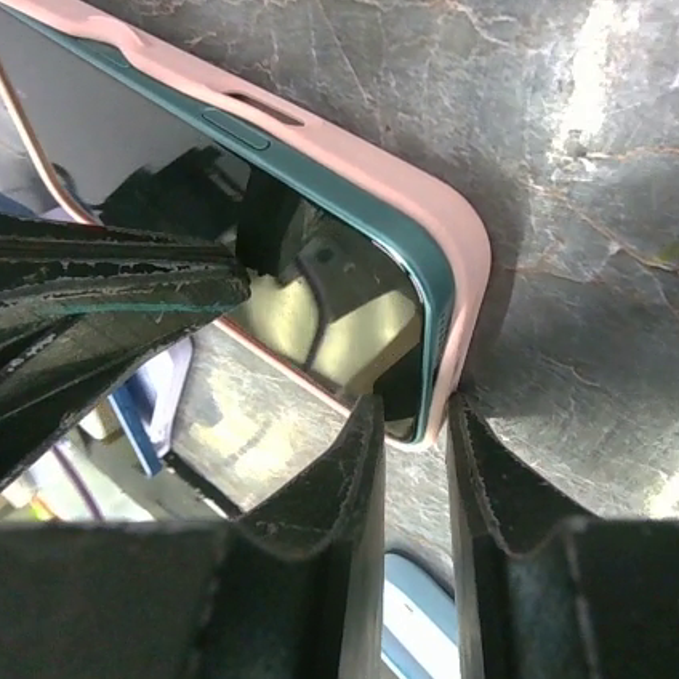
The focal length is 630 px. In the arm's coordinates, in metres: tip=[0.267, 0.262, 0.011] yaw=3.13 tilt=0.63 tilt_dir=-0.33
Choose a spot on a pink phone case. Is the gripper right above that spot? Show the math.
Pink phone case: at (362, 164)
Spot straight below the gripper: (421, 406)
Offset right in the picture ≈ -0.010 m
Offset up in the picture ≈ 0.061 m
Picture right, in the arm's axes = (cos(yaw), sin(yaw)) = (cos(3.13), sin(3.13)) = (-1.000, 0.012)
Picture up, in the arm's axes = (-sin(yaw), cos(yaw)) = (-0.012, -1.000)
Move = offset right · picture right + offset up · picture up = -0.010 · (-1.000, 0.012) + 0.061 · (-0.012, -1.000) = (0.009, -0.061) m
Goal = tip + move = (0.267, 0.262) + (0.009, -0.061) = (0.276, 0.201) m
Length of the move = √(0.009² + (-0.061)²) = 0.062 m
Lined up (within 0.02 m)? 0.062 ≥ 0.02, so no
